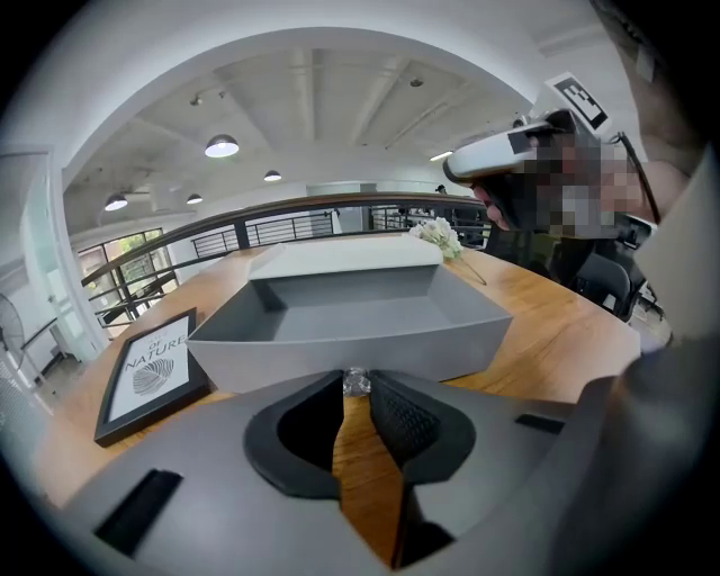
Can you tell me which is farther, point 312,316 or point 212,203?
point 212,203

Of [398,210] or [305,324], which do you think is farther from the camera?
[398,210]

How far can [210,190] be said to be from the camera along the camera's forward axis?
15.064 ft

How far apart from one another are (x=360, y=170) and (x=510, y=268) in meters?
7.007

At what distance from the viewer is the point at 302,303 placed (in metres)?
0.232

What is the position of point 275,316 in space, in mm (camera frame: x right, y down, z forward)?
(-113, 40, 215)

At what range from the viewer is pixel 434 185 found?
6443 millimetres

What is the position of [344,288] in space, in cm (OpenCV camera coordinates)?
(-1.7, 0.2, 22.5)

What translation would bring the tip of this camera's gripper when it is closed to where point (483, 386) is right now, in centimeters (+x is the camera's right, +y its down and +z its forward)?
(10.5, 3.6, 0.9)

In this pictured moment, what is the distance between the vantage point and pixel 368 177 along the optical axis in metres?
5.973

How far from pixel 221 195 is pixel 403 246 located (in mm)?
7770

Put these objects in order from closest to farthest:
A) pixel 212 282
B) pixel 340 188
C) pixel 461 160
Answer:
pixel 461 160
pixel 212 282
pixel 340 188

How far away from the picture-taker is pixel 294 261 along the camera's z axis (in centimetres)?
21.5

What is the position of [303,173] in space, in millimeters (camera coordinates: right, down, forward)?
(-2007, -4179, 5386)

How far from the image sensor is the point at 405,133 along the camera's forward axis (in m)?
4.175

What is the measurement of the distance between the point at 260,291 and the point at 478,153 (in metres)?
0.277

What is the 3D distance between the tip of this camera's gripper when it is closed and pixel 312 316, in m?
0.126

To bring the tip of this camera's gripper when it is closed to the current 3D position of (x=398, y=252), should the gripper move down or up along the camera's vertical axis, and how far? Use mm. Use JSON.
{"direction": "up", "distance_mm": 99}

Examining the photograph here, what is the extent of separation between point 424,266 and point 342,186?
7356mm

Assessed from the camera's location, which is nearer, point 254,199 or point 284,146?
point 284,146

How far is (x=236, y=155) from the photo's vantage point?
13.592ft

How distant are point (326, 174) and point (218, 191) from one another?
415.9 cm

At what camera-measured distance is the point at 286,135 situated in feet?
13.099

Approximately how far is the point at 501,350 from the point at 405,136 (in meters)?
6.849

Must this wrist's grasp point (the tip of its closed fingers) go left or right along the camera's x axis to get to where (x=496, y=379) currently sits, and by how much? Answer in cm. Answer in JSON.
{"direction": "right", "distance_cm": 12.2}

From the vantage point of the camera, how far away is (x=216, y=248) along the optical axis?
574.5 cm

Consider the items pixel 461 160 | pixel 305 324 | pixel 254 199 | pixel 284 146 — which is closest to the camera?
pixel 461 160
